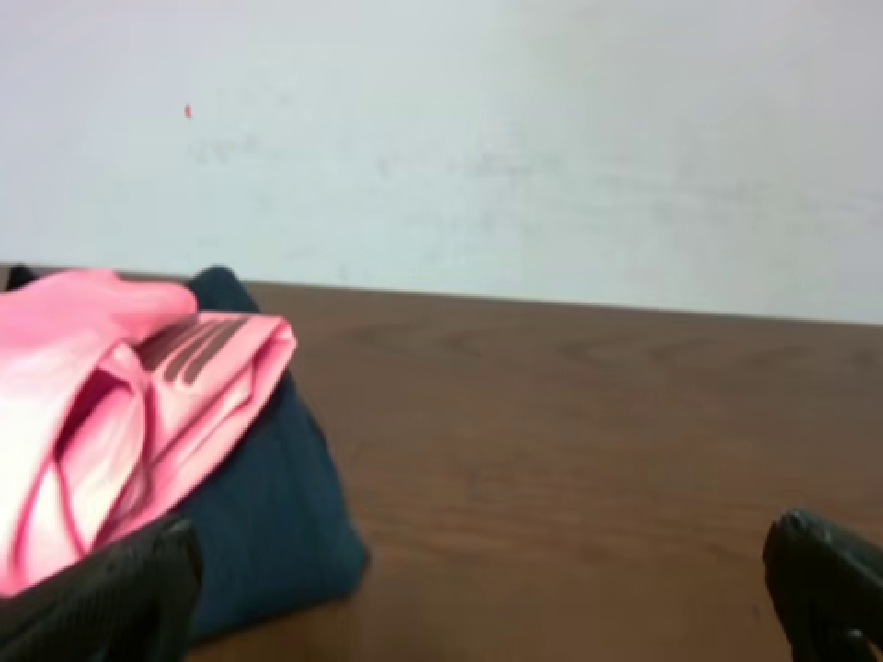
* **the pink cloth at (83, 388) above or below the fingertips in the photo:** above
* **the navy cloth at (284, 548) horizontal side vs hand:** left
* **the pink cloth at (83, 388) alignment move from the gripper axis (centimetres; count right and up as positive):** (-16.6, -5.6)
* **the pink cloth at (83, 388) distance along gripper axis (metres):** 0.137
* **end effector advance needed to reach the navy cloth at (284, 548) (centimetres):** 13.8
